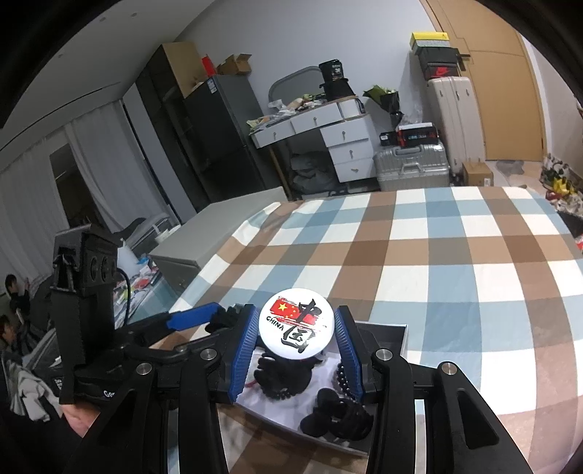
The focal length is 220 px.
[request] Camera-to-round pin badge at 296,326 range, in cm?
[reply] 11.6
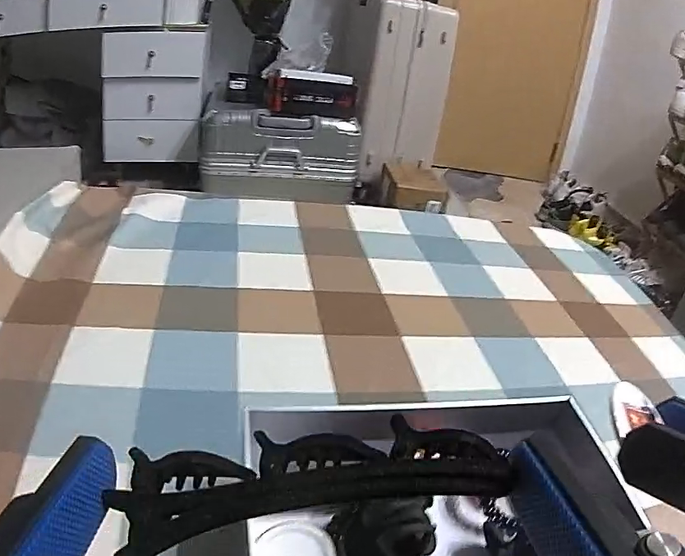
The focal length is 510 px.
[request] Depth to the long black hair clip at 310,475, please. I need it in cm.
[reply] 10.1
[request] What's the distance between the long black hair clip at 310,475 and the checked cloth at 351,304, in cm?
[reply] 32.7
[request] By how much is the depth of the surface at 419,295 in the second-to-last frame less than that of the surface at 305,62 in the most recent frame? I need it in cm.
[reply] 142.8
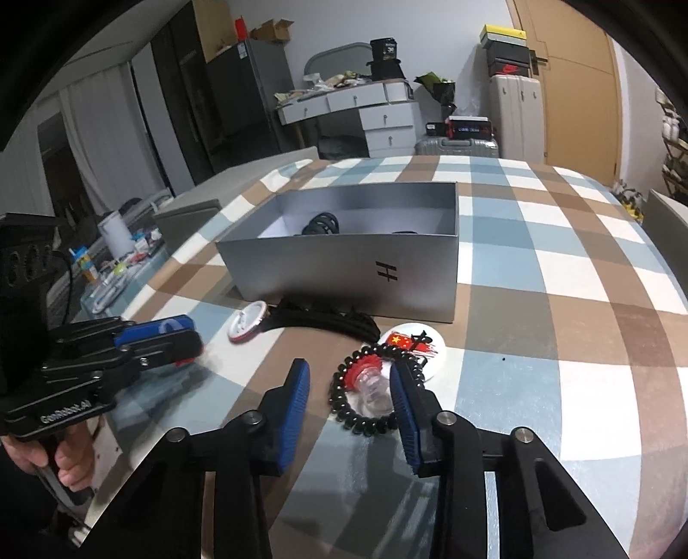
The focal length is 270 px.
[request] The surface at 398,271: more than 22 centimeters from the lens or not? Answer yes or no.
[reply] no
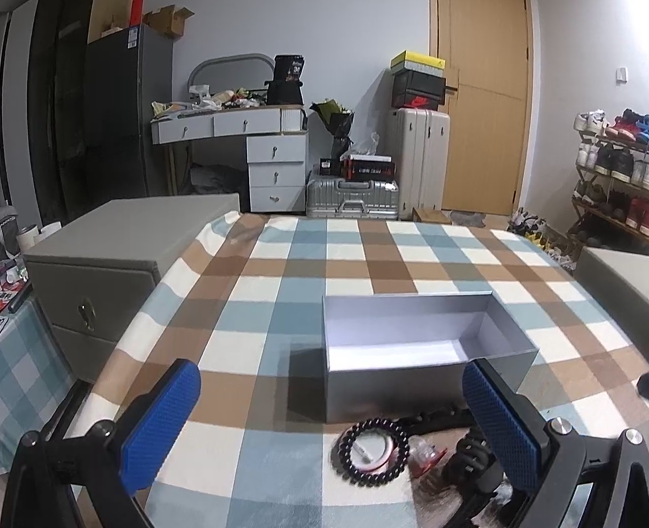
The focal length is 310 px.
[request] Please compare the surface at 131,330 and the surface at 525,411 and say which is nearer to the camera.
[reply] surface at 525,411
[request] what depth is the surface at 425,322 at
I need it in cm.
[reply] 30.2
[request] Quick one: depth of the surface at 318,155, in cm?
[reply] 204.7
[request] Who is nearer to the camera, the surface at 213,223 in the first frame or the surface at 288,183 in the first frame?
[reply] surface at 213,223 in the first frame
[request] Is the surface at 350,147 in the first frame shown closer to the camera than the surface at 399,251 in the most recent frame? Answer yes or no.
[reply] no
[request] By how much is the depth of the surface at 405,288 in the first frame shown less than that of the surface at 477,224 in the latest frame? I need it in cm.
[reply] 180.6
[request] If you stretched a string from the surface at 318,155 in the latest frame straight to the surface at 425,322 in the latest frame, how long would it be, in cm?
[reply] 193.2
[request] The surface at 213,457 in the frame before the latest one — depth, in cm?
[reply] 6.1
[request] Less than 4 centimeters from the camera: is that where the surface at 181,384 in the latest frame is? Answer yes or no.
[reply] no
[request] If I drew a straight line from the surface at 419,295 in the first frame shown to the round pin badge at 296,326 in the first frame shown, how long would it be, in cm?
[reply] 18.4
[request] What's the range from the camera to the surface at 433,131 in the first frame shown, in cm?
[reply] 97.2
